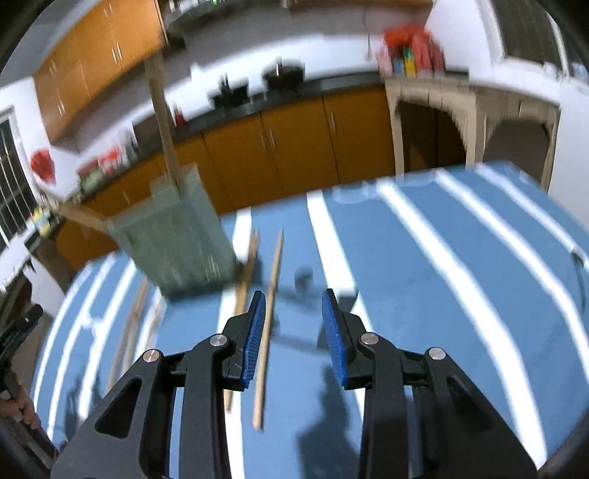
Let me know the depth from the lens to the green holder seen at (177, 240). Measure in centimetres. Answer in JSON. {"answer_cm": 22.3}
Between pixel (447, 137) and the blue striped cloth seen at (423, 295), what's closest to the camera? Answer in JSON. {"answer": "blue striped cloth seen at (423, 295)"}
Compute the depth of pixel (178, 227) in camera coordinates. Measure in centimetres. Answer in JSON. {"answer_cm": 21.4}
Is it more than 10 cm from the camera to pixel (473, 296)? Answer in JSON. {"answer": true}
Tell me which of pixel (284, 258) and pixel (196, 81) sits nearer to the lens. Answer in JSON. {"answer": "pixel (284, 258)"}
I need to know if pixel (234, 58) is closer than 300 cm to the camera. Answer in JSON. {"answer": true}
